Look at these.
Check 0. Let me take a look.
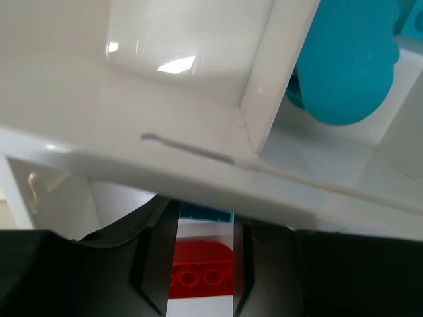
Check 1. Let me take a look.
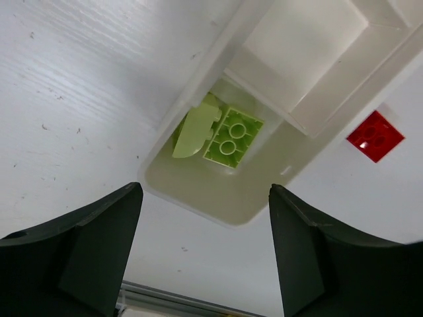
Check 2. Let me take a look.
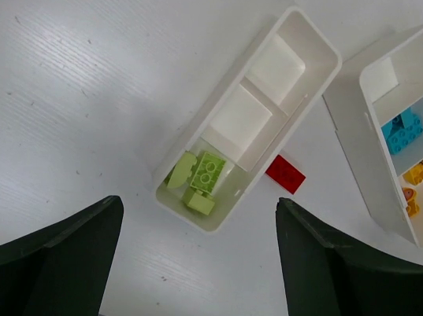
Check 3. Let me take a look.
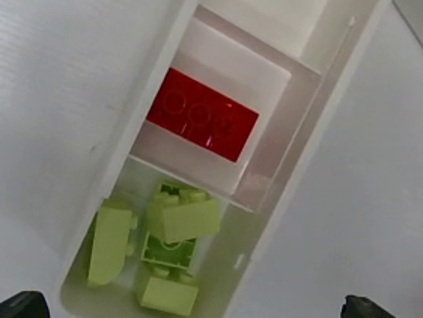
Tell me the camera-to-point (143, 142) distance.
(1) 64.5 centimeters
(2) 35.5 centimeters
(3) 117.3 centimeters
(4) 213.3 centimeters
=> (2) 35.5 centimeters
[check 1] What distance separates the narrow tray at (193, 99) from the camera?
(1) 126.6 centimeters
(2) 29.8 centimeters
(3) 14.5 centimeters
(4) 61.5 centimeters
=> (3) 14.5 centimeters
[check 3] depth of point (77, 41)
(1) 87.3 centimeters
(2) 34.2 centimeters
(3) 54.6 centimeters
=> (2) 34.2 centimeters
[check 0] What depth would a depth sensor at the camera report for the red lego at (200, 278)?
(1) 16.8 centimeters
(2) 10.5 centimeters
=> (1) 16.8 centimeters
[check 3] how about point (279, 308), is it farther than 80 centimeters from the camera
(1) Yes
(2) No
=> (2) No
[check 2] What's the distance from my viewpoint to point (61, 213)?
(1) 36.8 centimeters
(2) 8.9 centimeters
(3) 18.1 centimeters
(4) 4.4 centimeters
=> (1) 36.8 centimeters
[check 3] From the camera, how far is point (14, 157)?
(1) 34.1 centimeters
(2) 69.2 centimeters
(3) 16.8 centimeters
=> (1) 34.1 centimeters
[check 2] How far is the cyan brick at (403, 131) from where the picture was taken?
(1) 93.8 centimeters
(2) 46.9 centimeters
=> (2) 46.9 centimeters
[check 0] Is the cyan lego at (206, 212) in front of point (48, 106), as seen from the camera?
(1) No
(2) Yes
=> (1) No
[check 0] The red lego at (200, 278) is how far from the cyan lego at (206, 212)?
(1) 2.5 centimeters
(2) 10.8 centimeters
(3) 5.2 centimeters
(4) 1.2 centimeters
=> (3) 5.2 centimeters
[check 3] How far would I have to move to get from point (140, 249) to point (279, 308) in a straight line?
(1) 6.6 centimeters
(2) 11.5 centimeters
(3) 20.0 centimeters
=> (2) 11.5 centimeters
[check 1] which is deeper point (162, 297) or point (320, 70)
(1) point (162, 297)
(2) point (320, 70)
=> (1) point (162, 297)
